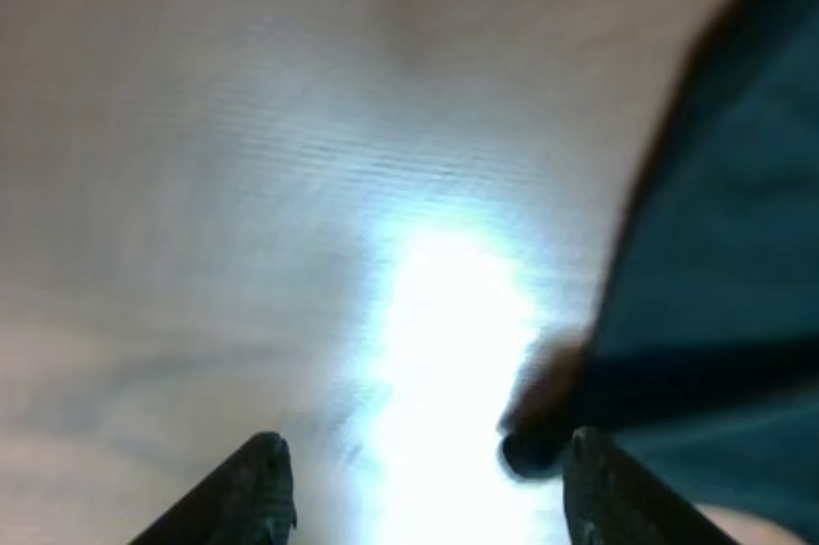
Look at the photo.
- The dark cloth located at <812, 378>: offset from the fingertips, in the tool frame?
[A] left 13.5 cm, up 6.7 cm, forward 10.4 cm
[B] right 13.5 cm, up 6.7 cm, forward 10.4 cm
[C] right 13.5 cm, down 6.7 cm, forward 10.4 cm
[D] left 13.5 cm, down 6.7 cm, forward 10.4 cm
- [C]
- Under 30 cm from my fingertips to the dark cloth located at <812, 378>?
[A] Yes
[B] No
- [A]
